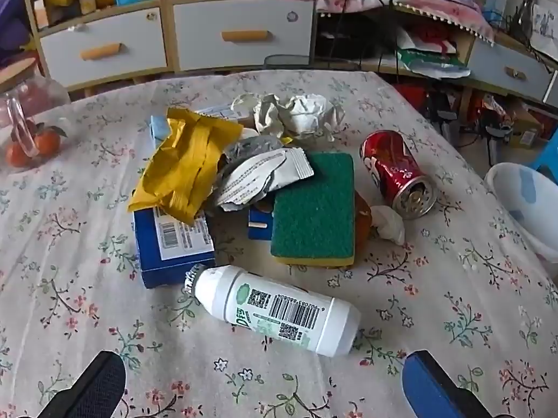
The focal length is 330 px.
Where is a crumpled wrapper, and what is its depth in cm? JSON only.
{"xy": [183, 164], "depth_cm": 26.1}
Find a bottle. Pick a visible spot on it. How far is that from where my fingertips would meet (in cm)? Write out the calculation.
Where the fingertips would meet: at (265, 344), depth ≈ 13.1 cm
Bottle: at (276, 307), depth ≈ 19.9 cm
Forward = object depth - fingertip depth = 19.9 - 13.1 = 6.8 cm
Right of the fingertips ≈ 0.6 cm
Down from the fingertips ≈ -0.5 cm
Total distance = √(forward² + right² + down²) = √(6.8² + 0.6² + (-0.5)²) = 6.8 cm
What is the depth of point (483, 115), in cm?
89.3
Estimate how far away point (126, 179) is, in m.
0.315
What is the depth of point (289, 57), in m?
0.794
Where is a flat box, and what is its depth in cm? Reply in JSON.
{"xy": [174, 245], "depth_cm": 23.3}
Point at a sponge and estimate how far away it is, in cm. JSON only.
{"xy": [314, 213], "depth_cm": 23.2}
